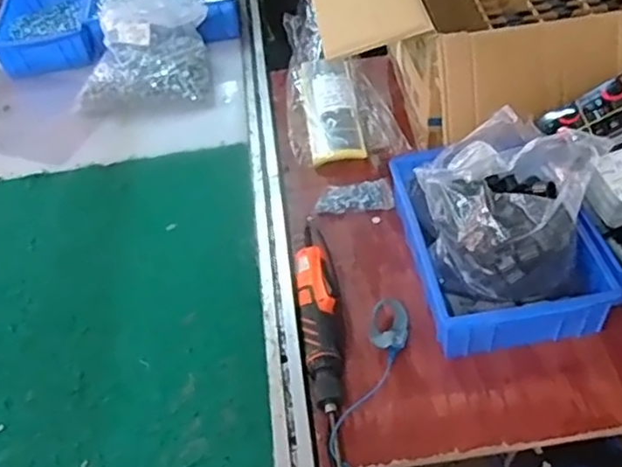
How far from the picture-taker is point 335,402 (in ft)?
2.351

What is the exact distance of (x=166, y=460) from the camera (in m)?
0.695

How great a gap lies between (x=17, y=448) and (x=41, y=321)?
0.543 ft

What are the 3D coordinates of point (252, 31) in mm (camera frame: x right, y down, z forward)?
(-111, -386, 1270)

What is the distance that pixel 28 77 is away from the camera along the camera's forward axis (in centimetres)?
122.2

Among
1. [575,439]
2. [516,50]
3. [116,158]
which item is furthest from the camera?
[116,158]

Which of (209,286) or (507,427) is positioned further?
(209,286)

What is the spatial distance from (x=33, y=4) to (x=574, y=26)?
3.462ft

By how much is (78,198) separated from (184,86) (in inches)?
10.52

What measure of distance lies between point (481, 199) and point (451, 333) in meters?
0.152

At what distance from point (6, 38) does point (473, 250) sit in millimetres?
990

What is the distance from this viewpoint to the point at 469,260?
719 millimetres

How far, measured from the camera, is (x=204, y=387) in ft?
2.456

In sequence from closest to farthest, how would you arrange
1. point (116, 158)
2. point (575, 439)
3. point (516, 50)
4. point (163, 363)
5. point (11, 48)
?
point (575, 439)
point (163, 363)
point (516, 50)
point (116, 158)
point (11, 48)

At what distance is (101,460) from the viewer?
2.294 feet

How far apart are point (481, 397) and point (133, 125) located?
27.70 inches

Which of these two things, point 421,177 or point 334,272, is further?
point 334,272

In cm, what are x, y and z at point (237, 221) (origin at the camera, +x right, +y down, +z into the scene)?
(-10.2, -1.6, 91.0)

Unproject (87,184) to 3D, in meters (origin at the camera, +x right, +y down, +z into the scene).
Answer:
(-0.341, -0.073, 1.012)

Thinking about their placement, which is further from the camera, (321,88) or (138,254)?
(321,88)

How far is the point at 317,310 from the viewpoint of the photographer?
792 millimetres

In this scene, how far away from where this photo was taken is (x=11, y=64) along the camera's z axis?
1214 millimetres

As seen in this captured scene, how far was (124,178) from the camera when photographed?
1.015 m
